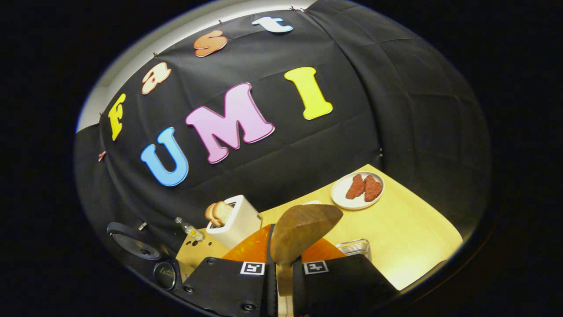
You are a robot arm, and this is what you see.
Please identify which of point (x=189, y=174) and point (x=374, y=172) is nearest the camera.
point (x=374, y=172)
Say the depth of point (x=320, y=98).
approximately 0.626 m
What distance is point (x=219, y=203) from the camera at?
approximately 0.434 m
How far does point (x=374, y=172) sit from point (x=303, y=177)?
approximately 0.355 m
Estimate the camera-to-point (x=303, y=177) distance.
approximately 0.720 m
